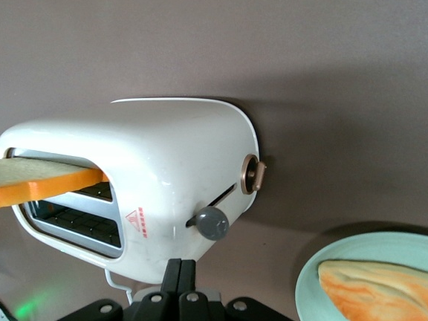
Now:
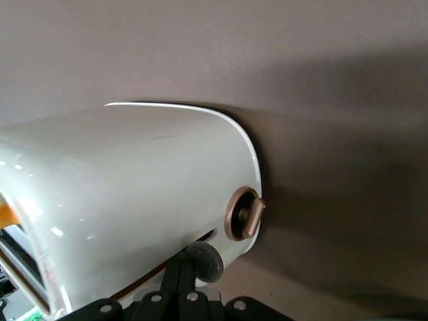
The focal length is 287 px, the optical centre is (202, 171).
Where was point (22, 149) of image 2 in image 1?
[102, 126]
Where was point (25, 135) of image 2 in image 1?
[89, 119]
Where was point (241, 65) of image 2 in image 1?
[239, 67]
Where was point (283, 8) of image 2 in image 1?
[271, 27]
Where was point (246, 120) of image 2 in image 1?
[244, 107]
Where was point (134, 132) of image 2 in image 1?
[176, 114]
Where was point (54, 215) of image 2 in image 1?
[151, 164]
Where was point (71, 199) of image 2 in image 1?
[160, 153]
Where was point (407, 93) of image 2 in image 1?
[354, 84]
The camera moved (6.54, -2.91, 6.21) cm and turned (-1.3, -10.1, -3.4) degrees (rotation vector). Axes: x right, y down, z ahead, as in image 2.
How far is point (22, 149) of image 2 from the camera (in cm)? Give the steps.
Match in image 1: (102, 126)
Lens distortion: small
Corrected for the turn = (102, 126) rotated by (1.3, 10.1, 3.4) degrees = (159, 117)
Disparity in x = 159 − 22 = 137 px
Pixels from centre = 159 − 202 = -43 px
Depth = (focal length × move right − pixels from centre × move ahead) ÷ disparity = (287 × 6.54 − (-43) × 6.21) ÷ 137 = (1876.98 − (-267.03)) ÷ 137 = 2144.01 ÷ 137 = 15.6 cm
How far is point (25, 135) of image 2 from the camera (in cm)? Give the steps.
Match in image 1: (89, 119)
Lens distortion: small
Corrected for the turn = (89, 119) rotated by (1.3, 10.1, 3.4) degrees = (147, 110)
Disparity in x = 147 − 25 = 122 px
Pixels from centre = 147 − 202 = -55 px
Depth = (focal length × move right − pixels from centre × move ahead) ÷ disparity = (287 × 6.54 − (-55) × 6.21) ÷ 122 = (1876.98 − (-341.55)) ÷ 122 = 2218.53 ÷ 122 = 18.2 cm
